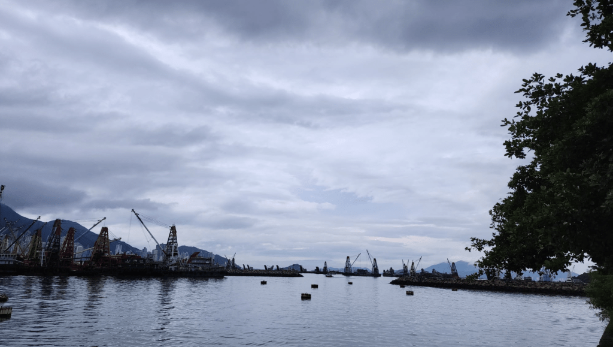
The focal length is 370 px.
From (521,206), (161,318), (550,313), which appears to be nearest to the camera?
(521,206)

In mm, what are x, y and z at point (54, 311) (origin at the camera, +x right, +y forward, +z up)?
(-34457, 50875, -18847)

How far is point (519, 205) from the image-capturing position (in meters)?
24.3

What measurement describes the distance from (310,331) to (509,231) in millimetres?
30342

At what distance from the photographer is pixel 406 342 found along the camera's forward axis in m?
39.4

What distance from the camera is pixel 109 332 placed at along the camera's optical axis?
37938 mm

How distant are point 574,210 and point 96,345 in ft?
118

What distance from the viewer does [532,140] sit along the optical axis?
2238 centimetres

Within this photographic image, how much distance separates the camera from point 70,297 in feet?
231

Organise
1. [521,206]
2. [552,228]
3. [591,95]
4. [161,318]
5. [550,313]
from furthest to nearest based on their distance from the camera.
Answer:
[550,313]
[161,318]
[521,206]
[591,95]
[552,228]

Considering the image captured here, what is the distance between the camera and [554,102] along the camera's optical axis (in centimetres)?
1820

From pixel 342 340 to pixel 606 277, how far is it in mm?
31266

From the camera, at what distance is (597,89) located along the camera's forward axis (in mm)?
17594

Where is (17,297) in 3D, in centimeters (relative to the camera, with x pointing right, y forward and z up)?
(-5086, 6531, -2178)

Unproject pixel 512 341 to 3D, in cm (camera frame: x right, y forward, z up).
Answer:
(2382, 4294, -1936)

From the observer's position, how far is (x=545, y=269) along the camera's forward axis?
2278 cm

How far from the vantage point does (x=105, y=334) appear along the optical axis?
121 feet

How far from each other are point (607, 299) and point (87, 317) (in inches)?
2467

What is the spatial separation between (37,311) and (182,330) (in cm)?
2300

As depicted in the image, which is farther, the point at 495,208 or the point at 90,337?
the point at 90,337

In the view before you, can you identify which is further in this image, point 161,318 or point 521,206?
point 161,318

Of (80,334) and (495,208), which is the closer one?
(495,208)

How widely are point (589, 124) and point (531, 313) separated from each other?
251ft
